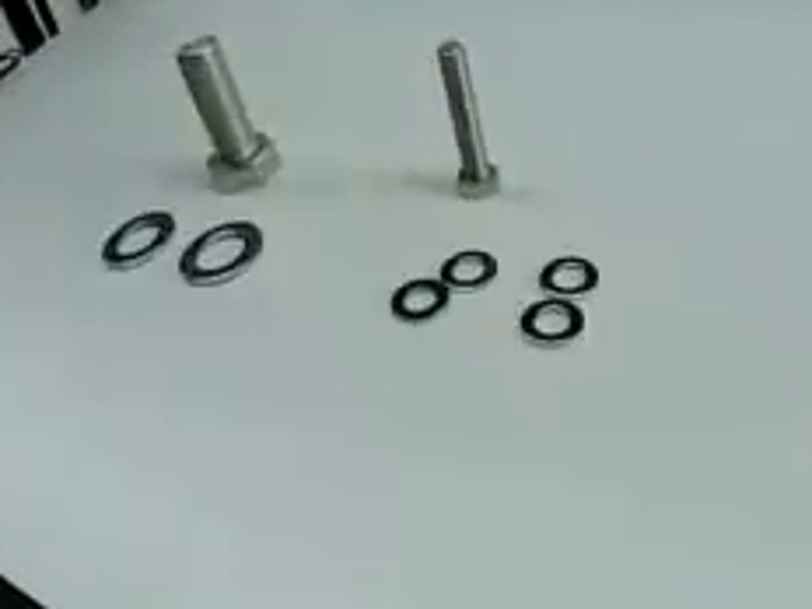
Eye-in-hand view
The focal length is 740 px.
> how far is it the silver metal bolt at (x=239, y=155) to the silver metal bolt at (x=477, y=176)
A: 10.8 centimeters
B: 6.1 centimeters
A
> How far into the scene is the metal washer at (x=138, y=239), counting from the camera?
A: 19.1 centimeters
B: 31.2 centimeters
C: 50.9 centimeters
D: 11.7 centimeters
B
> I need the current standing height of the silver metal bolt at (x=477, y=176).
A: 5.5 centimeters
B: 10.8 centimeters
A
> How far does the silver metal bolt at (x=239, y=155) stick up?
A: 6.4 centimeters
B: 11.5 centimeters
A
